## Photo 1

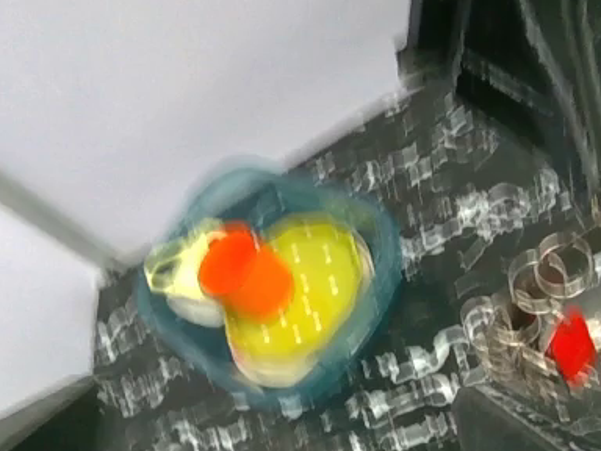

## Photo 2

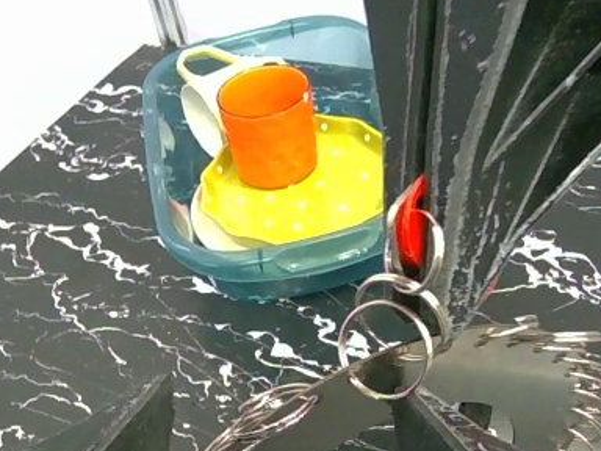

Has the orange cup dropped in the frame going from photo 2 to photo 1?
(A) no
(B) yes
(B)
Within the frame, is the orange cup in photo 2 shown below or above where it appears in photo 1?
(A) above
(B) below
(A)
